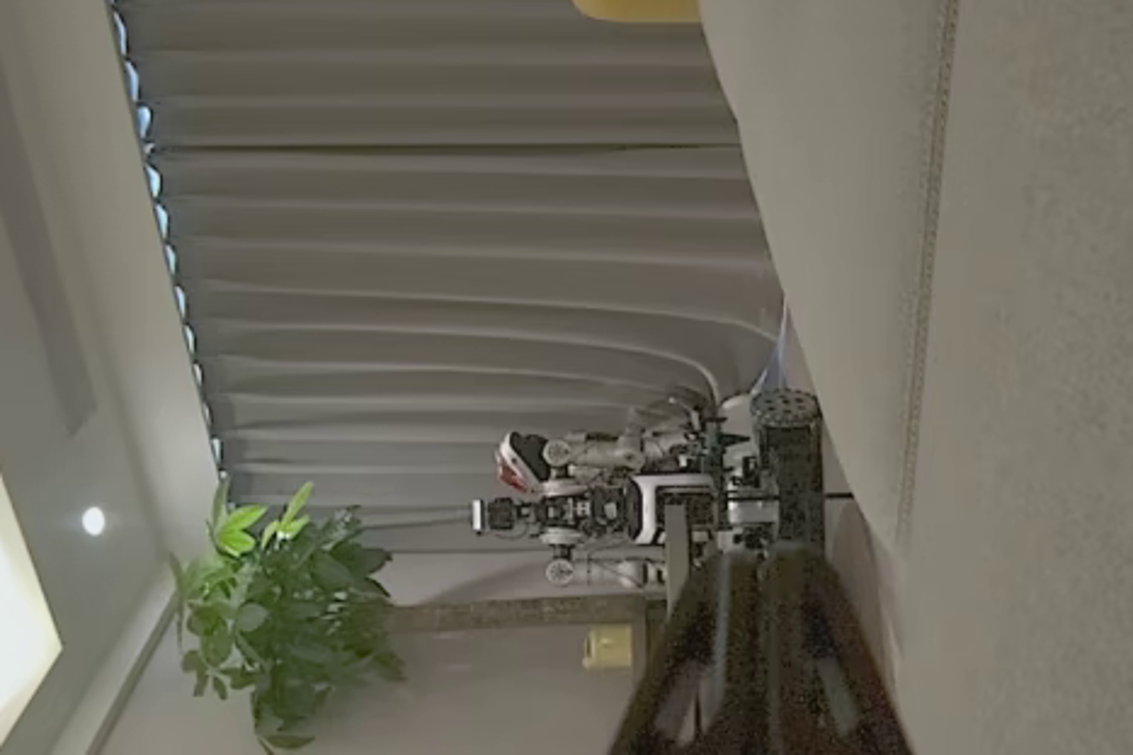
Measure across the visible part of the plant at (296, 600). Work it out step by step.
Actual size ≈ 68.4 cm
Edges: (189, 679), (370, 547)
Size in pixels = sqrt((370 - 189)^2 + (679 - 547)^2) = 224 px
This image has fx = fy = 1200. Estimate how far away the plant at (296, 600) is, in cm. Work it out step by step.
Depth = focal length * actual size / size in pixels = 1200 * 68.4 / 224 = 366.4 cm
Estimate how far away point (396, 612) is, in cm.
394.4
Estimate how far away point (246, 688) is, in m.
3.764
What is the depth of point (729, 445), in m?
3.387
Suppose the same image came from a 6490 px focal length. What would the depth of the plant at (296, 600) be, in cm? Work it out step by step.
Depth = focal length * actual size / size in pixels = 6490 * 68.4 / 224 = 1981.8 cm
